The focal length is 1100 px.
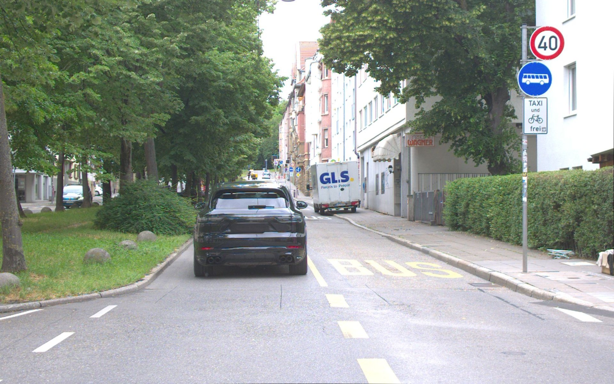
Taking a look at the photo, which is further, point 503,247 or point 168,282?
point 503,247

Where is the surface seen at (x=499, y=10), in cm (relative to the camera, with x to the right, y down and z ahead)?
(749, -677, 4203)

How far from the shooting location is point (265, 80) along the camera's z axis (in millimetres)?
48985

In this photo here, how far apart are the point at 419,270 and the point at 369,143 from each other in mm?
46192

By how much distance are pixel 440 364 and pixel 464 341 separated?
1.92 meters

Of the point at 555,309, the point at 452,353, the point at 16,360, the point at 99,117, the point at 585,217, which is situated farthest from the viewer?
the point at 99,117

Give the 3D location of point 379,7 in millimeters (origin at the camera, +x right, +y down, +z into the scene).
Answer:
(2577, -6166, 37721)

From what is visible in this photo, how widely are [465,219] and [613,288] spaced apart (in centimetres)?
1886

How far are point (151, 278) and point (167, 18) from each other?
13.1 meters

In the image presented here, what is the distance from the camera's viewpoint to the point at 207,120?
4598 centimetres

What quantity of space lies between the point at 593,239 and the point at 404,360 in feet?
42.5

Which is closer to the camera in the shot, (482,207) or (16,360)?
(16,360)

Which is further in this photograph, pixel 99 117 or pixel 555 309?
pixel 99 117

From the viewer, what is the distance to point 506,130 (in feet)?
129

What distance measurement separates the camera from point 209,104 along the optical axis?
44826 mm

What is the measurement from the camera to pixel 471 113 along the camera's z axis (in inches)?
1545

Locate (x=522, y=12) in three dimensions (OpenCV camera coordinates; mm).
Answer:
(7803, -6269, 39410)

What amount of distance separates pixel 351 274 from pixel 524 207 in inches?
314

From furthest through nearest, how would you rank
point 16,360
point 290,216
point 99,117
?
point 99,117
point 290,216
point 16,360

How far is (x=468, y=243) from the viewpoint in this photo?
2972cm

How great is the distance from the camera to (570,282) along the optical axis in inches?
690

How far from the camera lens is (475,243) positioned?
97.2 feet

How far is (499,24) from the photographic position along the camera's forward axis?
40812 mm
